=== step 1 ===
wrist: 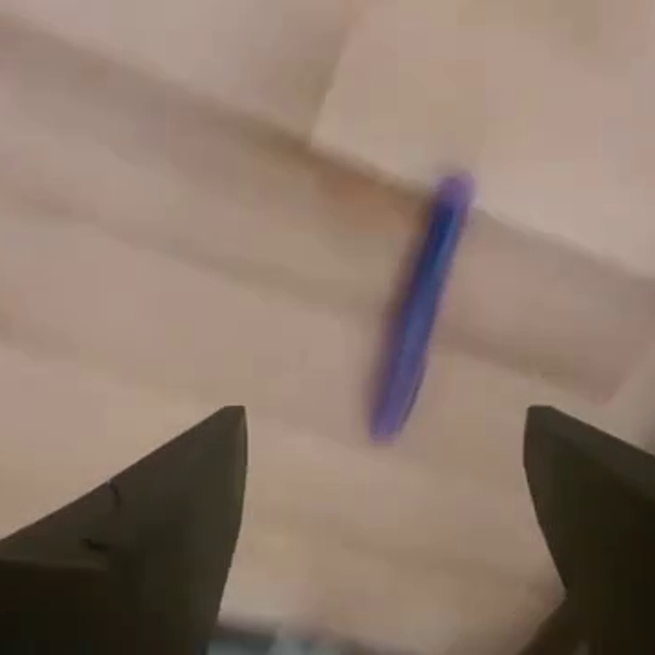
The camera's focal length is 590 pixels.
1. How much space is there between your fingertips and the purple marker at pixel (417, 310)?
Close to 8.7 centimeters.
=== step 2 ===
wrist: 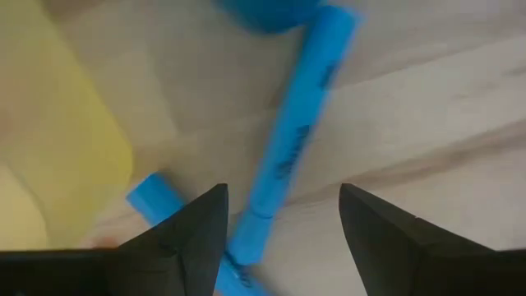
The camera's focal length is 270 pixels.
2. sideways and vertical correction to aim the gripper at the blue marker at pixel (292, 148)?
0.3 centimeters to the right and 1.5 centimeters up.
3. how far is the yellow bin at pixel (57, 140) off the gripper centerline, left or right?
For the yellow bin at pixel (57, 140): 11.4 centimeters to the left.
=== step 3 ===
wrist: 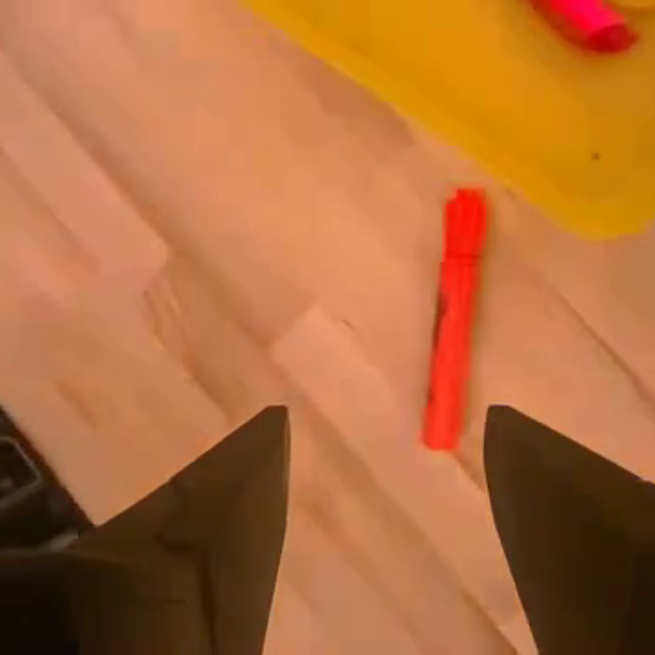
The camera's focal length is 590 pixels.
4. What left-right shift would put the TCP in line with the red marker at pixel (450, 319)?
For the red marker at pixel (450, 319): 4.1 centimeters to the right.
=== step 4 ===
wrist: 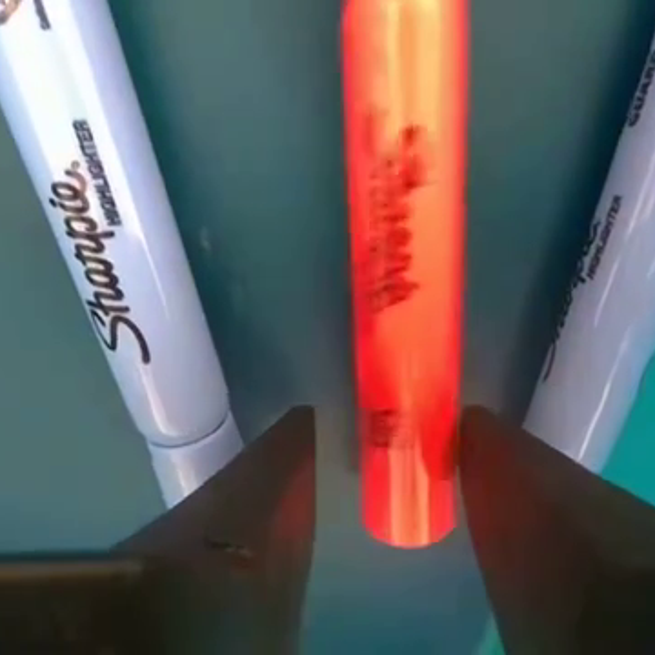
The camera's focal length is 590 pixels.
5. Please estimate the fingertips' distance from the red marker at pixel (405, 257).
The fingertips are 3.7 centimeters from the red marker at pixel (405, 257).
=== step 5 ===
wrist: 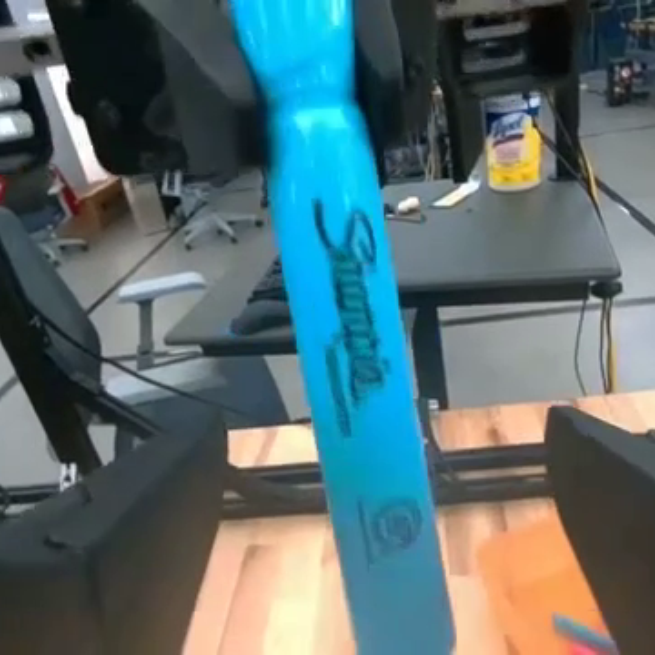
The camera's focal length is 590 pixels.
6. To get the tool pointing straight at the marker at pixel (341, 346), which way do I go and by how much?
Just 1.0 centimeters to the left and 2.3 centimeters up.
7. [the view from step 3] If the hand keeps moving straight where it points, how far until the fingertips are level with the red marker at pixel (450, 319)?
15.8 centimeters or so.
